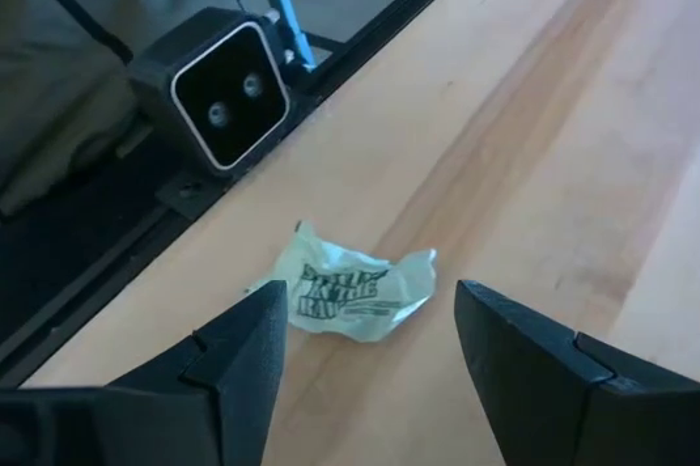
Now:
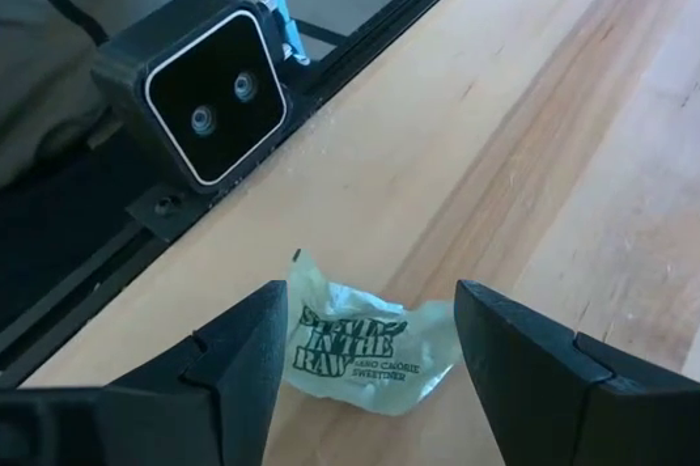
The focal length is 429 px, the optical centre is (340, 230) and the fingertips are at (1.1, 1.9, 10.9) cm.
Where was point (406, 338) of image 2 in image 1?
[388, 280]
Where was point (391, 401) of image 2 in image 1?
[377, 330]
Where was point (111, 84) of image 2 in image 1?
[144, 86]
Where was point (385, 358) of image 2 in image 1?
[371, 297]
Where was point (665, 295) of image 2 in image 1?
[612, 246]
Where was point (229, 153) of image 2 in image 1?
[241, 143]
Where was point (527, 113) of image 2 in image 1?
[500, 101]
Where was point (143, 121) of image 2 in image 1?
[169, 114]
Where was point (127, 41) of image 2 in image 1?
[154, 51]
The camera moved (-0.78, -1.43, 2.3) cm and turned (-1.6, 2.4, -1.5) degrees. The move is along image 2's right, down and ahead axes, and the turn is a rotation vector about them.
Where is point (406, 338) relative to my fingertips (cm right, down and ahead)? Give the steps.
In image 1: (388, 280)
Lens distortion: small
Corrected for the turn = (388, 280) rotated by (1.6, -2.4, 1.5) degrees = (369, 269)
Shift in y = 269 - 338 = -69 px
Pixels from centre = 269 - 230 = 39 px
Depth = (focal length * move down - pixels from centre * move ahead) / shift = (429 * (-1.43) - 39 * 2.3) / (-69) = (-613.47 - 89.7) / (-69) = -703.17 / (-69) = 10.2 cm
Right of the camera = (x - centre x) * depth / focal length = (406 - 340) * 10.2 / 429 = 1.6 cm
Down from the camera = (y - centre y) * depth / focal length = (338 - 230) * 10.2 / 429 = 2.6 cm
From the fingertips = (right, down, depth) - fingertips = (1.6, 2.6, 10.2) - (1.1, 1.9, 10.9) = (0.5, 0.7, -0.7) cm
Between the fingers? yes
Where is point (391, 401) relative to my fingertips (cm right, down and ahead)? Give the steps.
In image 1: (377, 330)
Lens distortion: small
Corrected for the turn = (377, 330) rotated by (1.6, -2.4, 1.5) degrees = (356, 318)
Shift in y = 318 - 401 = -83 px
Pixels from centre = 318 - 230 = 88 px
Depth = (focal length * move down - pixels from centre * move ahead) / shift = (429 * (-1.43) - 88 * 2.3) / (-83) = (-613.47 - 202.4) / (-83) = -815.87 / (-83) = 9.8 cm
Right of the camera = (x - centre x) * depth / focal length = (391 - 340) * 9.8 / 429 = 1.2 cm
Down from the camera = (y - centre y) * depth / focal length = (401 - 230) * 9.8 / 429 = 3.9 cm
From the fingertips = (right, down, depth) - fingertips = (1.2, 3.9, 9.8) - (1.1, 1.9, 10.9) = (0.1, 2.0, -1.1) cm
Between the fingers? maybe
